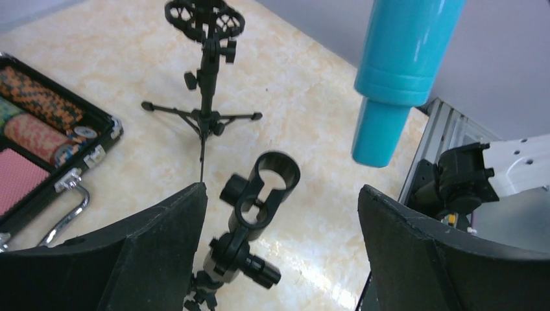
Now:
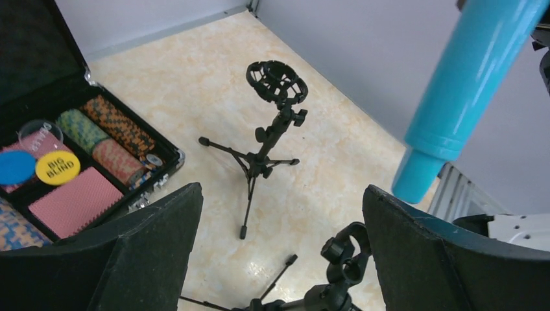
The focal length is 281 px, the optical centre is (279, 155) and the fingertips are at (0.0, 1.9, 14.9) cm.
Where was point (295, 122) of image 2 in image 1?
[226, 57]
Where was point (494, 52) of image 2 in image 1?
out of view
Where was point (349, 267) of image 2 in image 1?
[260, 210]
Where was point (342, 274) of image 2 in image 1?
[240, 217]
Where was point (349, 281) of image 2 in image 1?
[248, 226]
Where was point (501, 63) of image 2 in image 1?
out of view
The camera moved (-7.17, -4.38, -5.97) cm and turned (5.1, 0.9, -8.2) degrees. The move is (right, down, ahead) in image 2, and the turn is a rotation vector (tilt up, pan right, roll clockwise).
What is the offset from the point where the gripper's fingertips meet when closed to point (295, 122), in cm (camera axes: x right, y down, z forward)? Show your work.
In image 1: (226, 57)
Lens distortion: small
Corrected for the turn = (226, 57) rotated by (-5.1, -0.9, 8.2) degrees = (235, 77)
Shift in x = 235 − 295 = -60 px
Pixels from centre = 235 − 279 = -44 px
Depth = (focal length × move right − pixels from centre × move ahead) ÷ shift = (281 × (-7.17) − (-44) × (-5.97)) ÷ (-60) = (-2014.77 − 262.68) ÷ (-60) = -2277.45 ÷ (-60) = 38.0 cm
Right of the camera = (x − centre x) × depth ÷ focal length = (295 − 279) × 38.0 ÷ 281 = 2.2 cm
Down from the camera = (y − centre y) × depth ÷ focal length = (122 − 155) × 38.0 ÷ 281 = -4.5 cm
Offset = (right, down, depth) − fingertips = (2.2, -4.5, 38.0) − (0.0, 1.9, 14.9) = (2.2, -6.4, 23.1) cm
If I closed now, would that point be between the fingertips? no
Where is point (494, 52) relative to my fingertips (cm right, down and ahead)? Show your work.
In image 1: out of view, so can't triangulate
Estimated depth ≈ 13.5 cm
Right of the camera ≈ 10.5 cm
Down from the camera ≈ -5.0 cm
Offset = (right, down, depth) − fingertips = (10.5, -5.0, 13.5) − (0.0, 1.9, 14.9) = (10.5, -6.9, -1.4) cm
If I closed now, would that point be between the fingertips? no
